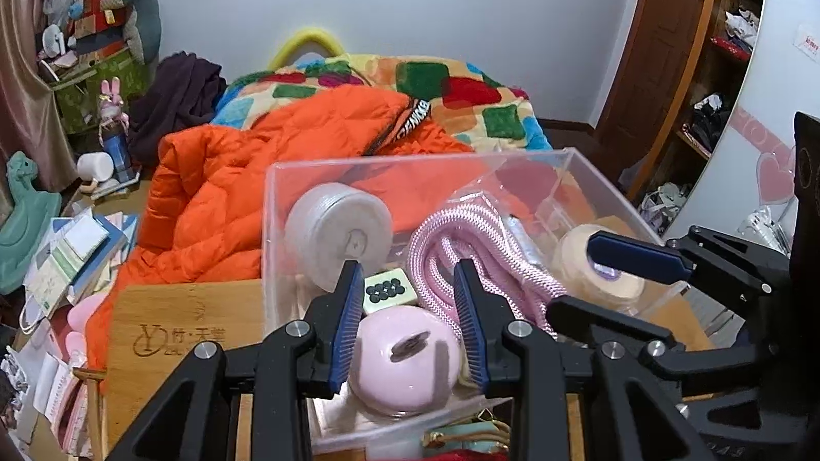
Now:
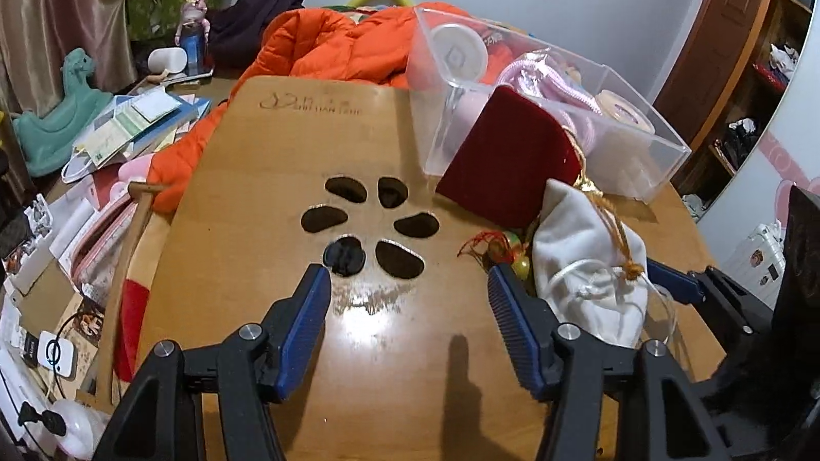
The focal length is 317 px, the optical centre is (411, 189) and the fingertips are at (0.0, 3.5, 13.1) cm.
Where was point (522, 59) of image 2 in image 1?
[447, 208]
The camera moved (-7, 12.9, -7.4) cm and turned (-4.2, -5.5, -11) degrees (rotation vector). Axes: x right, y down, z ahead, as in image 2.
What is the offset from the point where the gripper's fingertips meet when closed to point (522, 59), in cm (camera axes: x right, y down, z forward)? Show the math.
Same point in image 1: (447, 208)
Lens distortion: too large to triangulate
Depth by eye ≈ 27.9 cm
Right of the camera ≈ 10.9 cm
Down from the camera ≈ -12.7 cm
From the fingertips = (right, down, depth) - fingertips = (10.9, -12.7, 27.9) - (0.0, 3.5, 13.1) = (10.9, -16.2, 14.8) cm
Between the fingers? no
